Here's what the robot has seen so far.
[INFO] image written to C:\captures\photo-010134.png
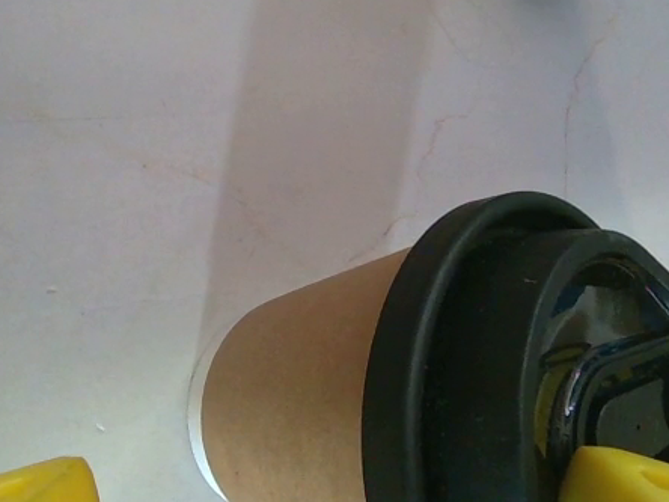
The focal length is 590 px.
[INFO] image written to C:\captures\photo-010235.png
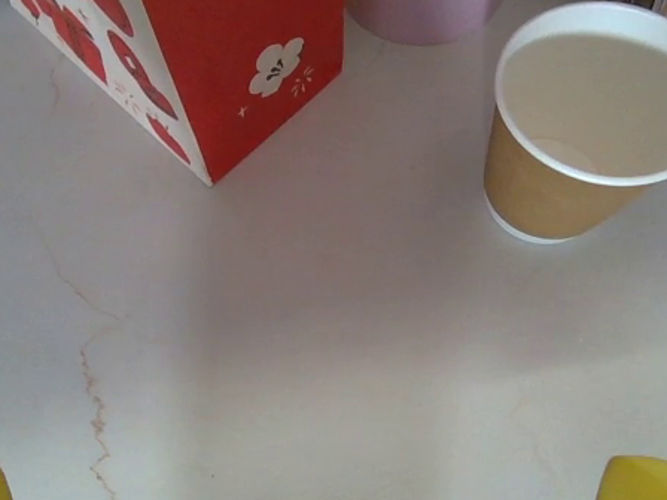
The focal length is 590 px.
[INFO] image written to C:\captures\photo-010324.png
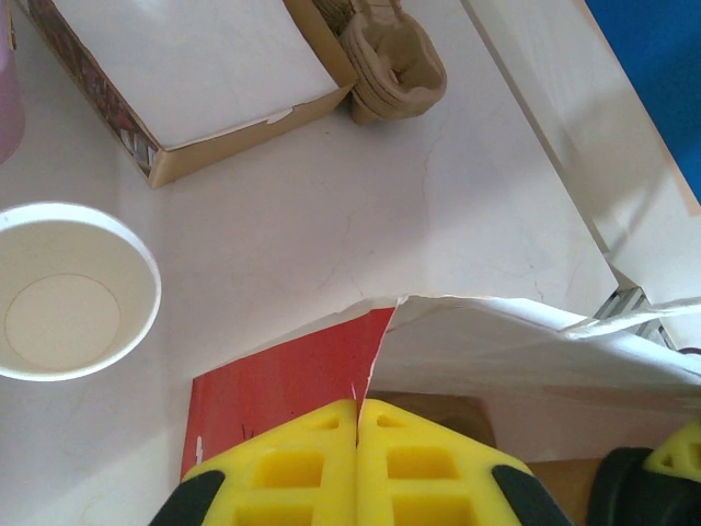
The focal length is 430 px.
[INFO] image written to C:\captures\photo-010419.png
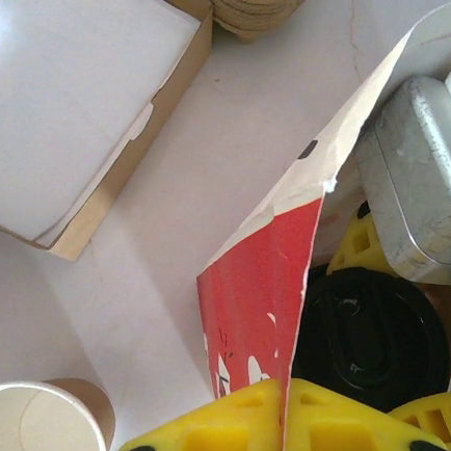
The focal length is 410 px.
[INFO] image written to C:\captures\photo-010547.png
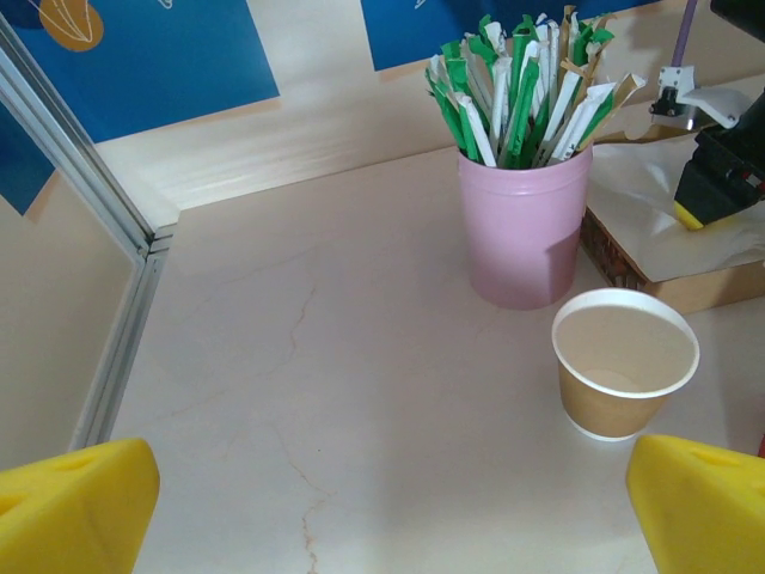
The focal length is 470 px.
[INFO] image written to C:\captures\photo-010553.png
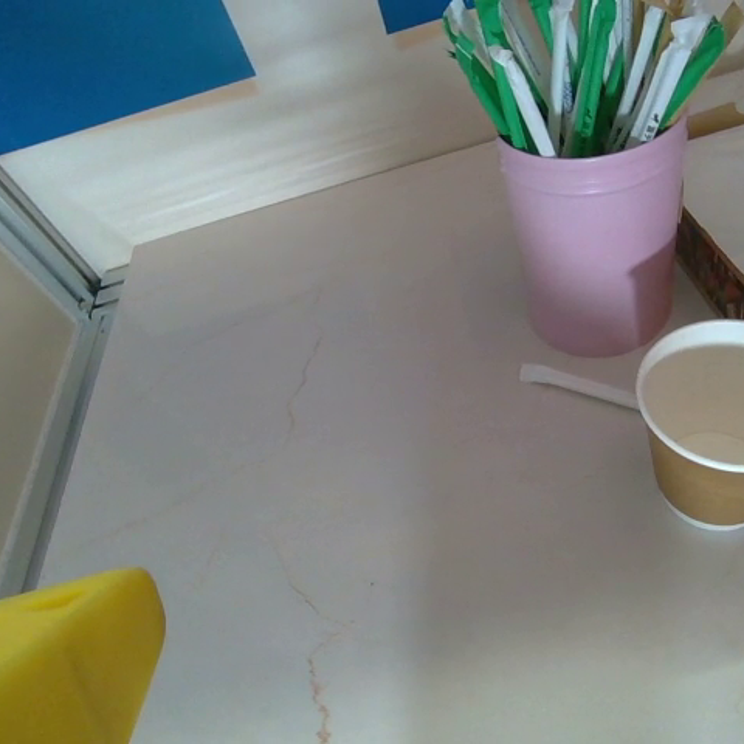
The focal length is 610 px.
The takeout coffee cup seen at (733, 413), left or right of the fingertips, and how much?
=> Best guess: 0.157 metres right.
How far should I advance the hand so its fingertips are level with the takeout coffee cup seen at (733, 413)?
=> 0.237 metres or so.
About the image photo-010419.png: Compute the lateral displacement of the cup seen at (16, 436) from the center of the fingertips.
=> 0.179 metres left, more or less.
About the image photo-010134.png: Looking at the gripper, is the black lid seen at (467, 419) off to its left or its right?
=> Right, no doubt.
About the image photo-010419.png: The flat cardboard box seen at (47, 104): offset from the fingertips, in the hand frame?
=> Approximately 0.167 metres left, 0.040 metres up and 0.235 metres forward.
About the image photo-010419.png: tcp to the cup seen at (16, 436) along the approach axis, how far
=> The cup seen at (16, 436): 0.121 metres.
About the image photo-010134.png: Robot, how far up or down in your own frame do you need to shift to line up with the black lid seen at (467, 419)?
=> Go 0.015 metres up.
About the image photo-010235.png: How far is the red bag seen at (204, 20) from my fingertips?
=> The red bag seen at (204, 20) is 0.199 metres away.
